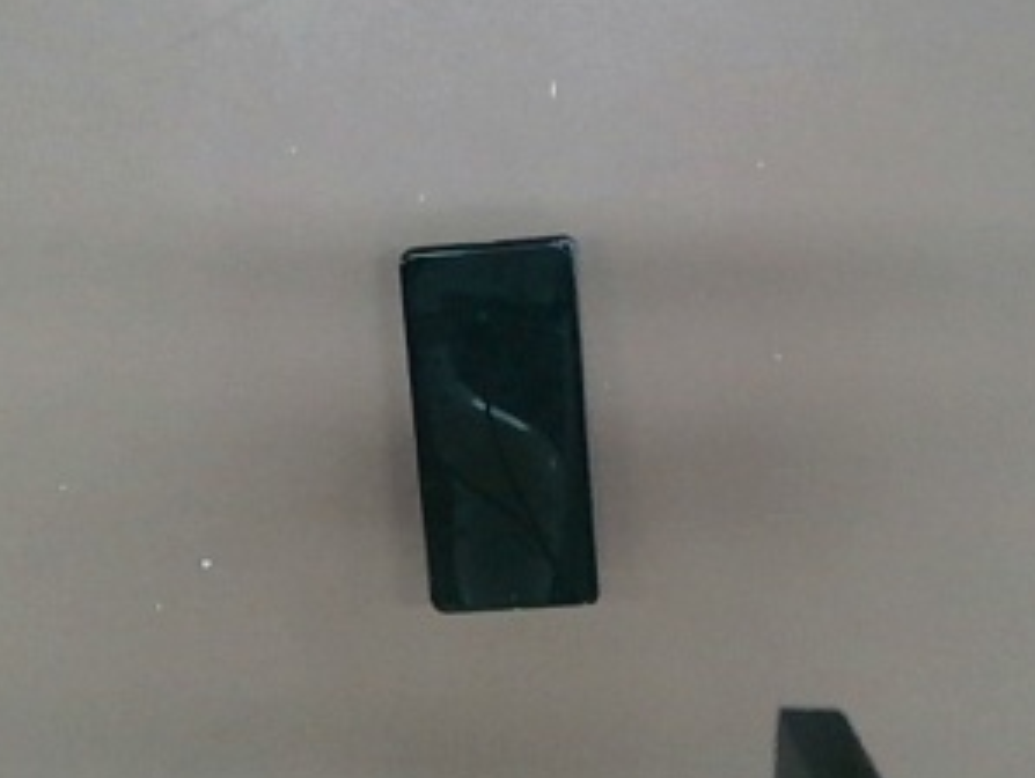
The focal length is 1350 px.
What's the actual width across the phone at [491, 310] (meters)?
To grasp the phone at [491, 310], the gripper must open about 0.070 m.
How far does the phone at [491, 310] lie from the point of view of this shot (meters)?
From the viewpoint of this photo, the phone at [491, 310] is 0.544 m away.
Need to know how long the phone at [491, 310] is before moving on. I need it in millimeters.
The physical length of the phone at [491, 310] comes to roughly 153 mm.
